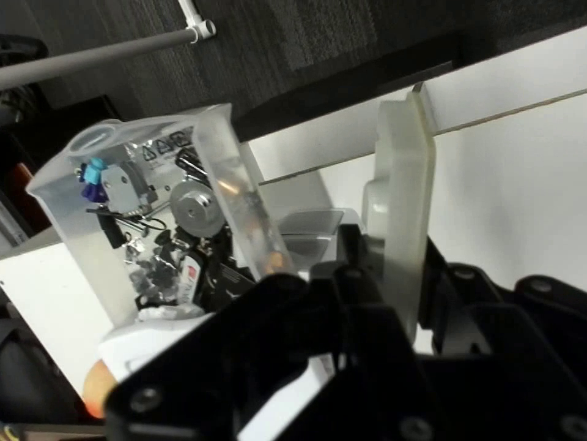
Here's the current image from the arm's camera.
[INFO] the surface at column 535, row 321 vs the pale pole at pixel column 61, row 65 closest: the surface at column 535, row 321
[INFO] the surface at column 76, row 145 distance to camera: 11.8 inches
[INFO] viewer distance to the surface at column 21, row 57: 56.2 inches
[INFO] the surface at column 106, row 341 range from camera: 13.6 inches
